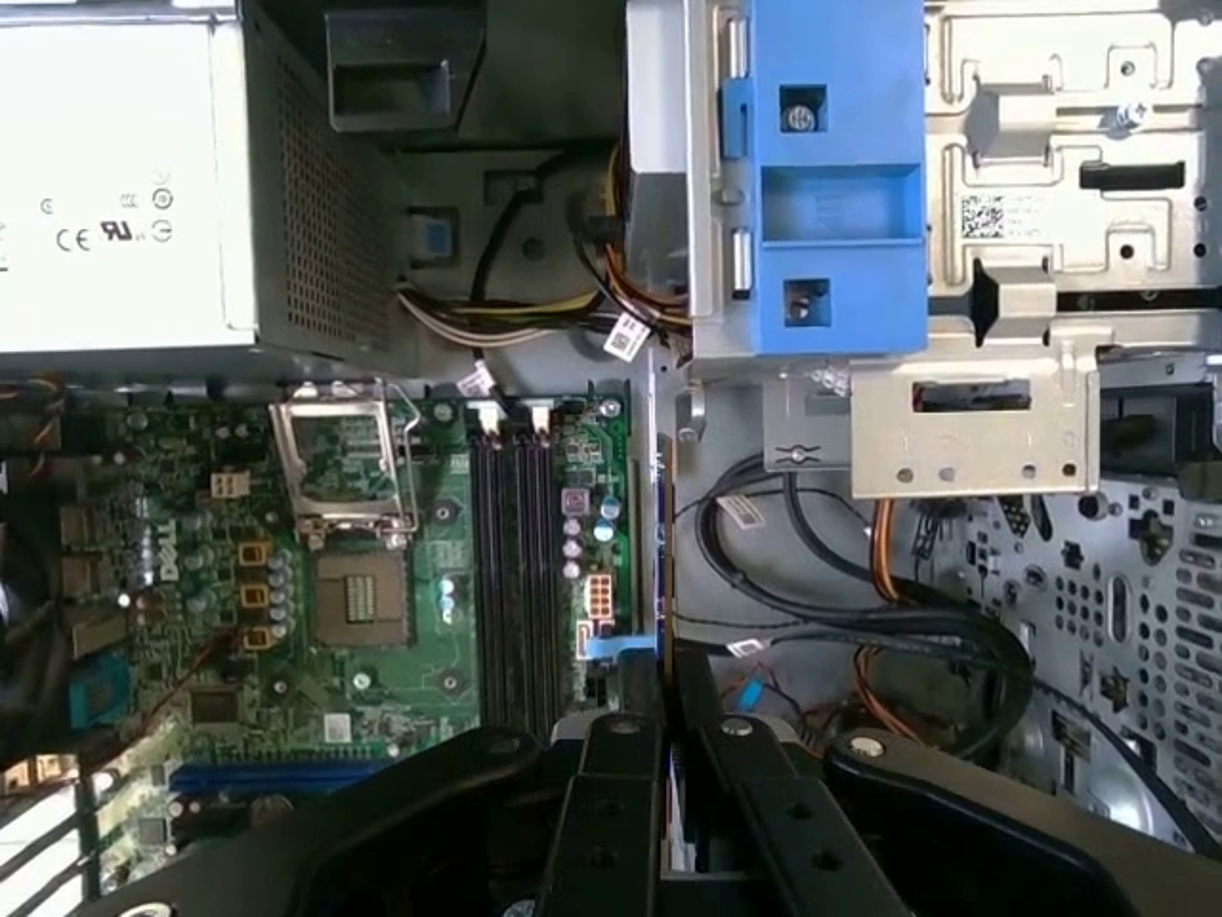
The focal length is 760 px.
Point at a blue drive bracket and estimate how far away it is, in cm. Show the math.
Position in the image: (825, 113)
Edge pixels: (748, 179), (924, 176)
Apparent size = √((924 - 748)² + (179 - 176)²) = 176 px
Physical size ≈ 4.0 cm
Depth = focal length · physical size / apparent size = 760 · 4.0 / 176 = 17.3 cm
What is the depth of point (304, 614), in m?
0.327
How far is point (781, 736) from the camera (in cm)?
11.9
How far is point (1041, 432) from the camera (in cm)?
18.1
